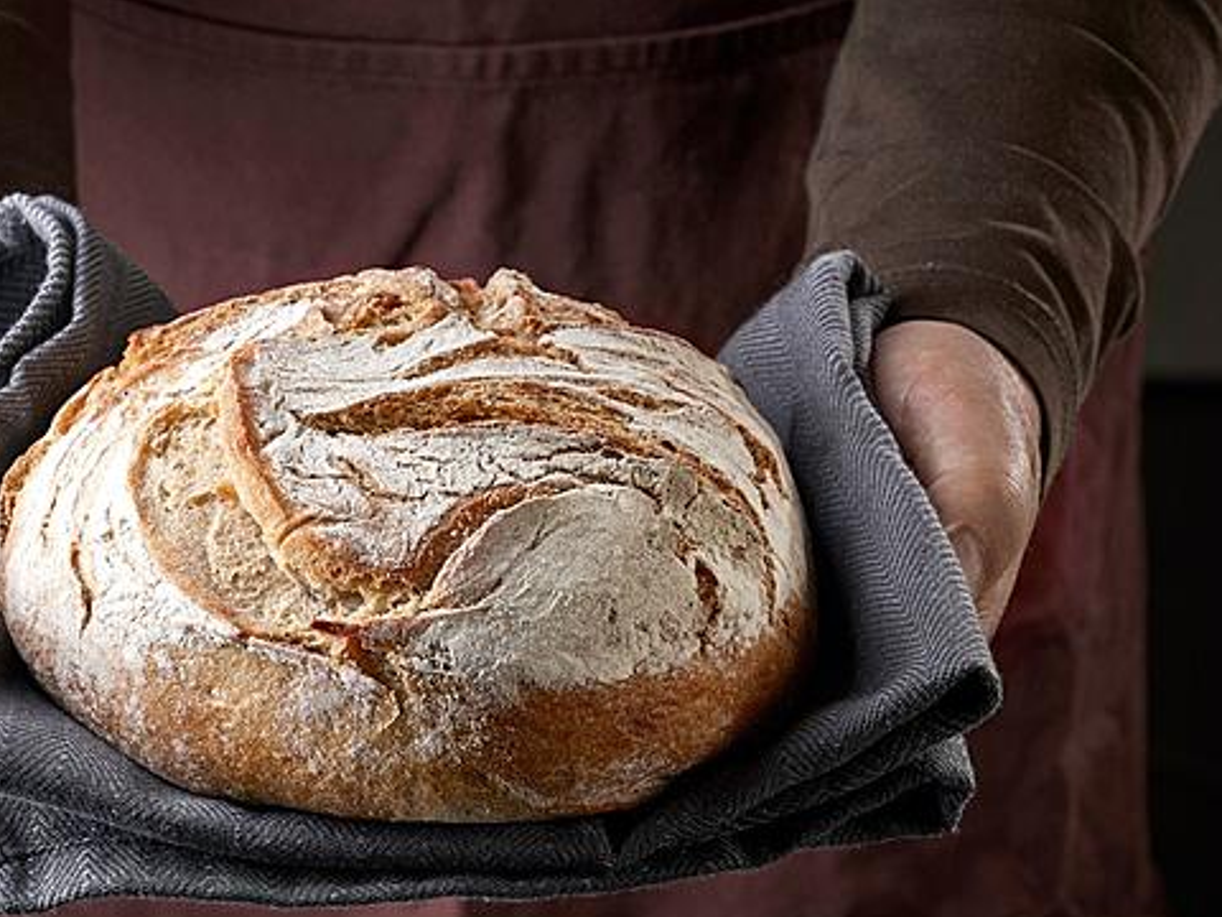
What is the maximum extent of the loaf of bread @ (x=408, y=551)?
Answer:
23.5 cm
i need the depth for the loaf of bread @ (x=408, y=551)
Answer:
103.8 cm
